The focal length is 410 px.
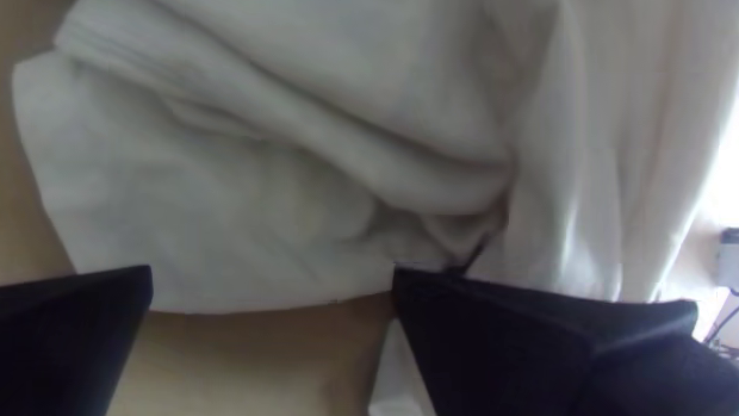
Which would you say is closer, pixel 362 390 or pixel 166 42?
pixel 166 42

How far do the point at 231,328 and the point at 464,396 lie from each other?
9.7 centimetres

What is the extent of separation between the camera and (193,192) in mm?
121

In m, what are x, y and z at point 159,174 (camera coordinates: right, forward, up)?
(-0.065, 0.117, 0.010)

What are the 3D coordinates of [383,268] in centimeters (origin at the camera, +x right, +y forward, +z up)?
(0.5, 14.8, -2.2)

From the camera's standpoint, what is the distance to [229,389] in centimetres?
14.5

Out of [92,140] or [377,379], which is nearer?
[92,140]

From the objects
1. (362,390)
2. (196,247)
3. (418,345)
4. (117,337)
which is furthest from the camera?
(362,390)

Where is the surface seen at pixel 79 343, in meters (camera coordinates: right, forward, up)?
(-0.053, 0.061, -0.028)

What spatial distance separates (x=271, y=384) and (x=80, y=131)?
0.119 m

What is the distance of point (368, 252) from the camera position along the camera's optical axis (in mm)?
146

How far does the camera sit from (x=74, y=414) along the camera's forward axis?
0.189ft

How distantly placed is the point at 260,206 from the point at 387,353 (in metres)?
0.089

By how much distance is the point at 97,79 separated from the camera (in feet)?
0.348

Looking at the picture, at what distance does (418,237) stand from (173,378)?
0.351ft

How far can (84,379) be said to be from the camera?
0.062 m

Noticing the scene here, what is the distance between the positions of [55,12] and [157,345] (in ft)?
0.452

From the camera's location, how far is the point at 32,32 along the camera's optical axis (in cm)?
10.7

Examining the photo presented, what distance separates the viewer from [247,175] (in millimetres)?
127

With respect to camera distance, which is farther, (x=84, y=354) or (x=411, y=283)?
(x=411, y=283)

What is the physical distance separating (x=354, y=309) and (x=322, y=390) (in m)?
0.038

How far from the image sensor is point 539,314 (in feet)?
0.211

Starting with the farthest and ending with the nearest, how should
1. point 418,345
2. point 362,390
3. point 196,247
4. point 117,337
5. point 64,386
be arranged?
point 362,390
point 196,247
point 418,345
point 117,337
point 64,386
